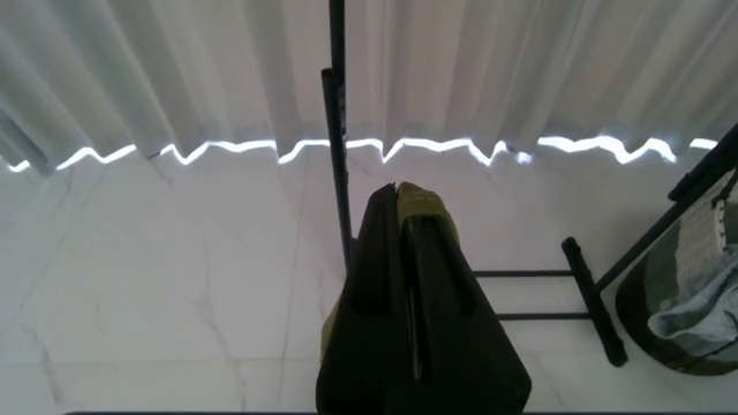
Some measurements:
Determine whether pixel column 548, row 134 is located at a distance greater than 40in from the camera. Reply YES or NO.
YES
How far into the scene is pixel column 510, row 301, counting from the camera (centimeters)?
112.4cm
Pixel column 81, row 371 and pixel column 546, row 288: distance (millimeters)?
1335mm
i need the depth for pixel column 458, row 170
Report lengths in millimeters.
1467mm
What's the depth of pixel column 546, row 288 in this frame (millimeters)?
1147mm
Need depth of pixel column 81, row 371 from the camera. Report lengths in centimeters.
99.2cm
